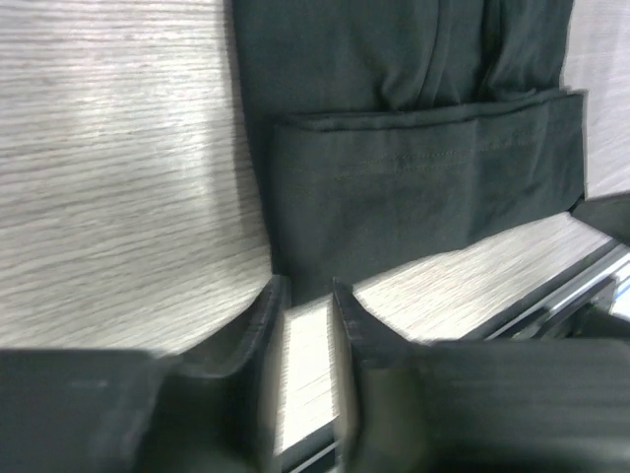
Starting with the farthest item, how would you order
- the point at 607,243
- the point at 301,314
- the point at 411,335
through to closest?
1. the point at 607,243
2. the point at 301,314
3. the point at 411,335

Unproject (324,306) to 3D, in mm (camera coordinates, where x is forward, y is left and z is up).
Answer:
(210, -5, -37)

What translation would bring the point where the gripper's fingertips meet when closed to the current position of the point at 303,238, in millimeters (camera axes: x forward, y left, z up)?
(29, 2, 18)

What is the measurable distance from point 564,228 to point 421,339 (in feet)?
1.18

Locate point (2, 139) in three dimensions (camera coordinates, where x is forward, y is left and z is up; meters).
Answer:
(0.113, 0.093, 0.029)

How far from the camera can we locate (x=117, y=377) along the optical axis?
0.130ft

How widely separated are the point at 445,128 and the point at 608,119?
263 mm

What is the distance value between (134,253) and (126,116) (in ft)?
0.16

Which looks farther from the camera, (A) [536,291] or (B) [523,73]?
(A) [536,291]

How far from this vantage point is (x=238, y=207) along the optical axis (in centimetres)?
16.4

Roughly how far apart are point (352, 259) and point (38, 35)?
0.15 metres

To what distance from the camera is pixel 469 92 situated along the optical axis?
0.23 m

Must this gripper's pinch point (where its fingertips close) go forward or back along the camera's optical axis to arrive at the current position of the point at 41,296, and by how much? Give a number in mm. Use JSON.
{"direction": "back", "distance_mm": 19}

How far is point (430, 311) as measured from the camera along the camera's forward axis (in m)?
0.27

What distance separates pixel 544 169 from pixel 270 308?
0.750ft

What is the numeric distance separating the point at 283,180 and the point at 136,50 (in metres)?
0.07

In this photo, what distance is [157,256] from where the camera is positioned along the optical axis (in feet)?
0.49

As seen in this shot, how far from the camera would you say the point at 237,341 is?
8.5cm

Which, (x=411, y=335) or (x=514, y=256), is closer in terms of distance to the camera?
(x=411, y=335)

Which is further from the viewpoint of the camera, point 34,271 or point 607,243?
point 607,243

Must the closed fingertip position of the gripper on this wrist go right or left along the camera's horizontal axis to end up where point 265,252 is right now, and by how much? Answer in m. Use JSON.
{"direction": "left", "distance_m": 0.020}

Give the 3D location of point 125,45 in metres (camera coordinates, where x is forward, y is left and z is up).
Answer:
(0.125, 0.062, 0.063)

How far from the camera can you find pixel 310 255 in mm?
182

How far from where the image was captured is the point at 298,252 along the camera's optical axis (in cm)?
17.9

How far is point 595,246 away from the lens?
435 mm

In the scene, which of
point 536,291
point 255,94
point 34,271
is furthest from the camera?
point 536,291

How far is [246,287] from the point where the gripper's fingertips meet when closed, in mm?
40
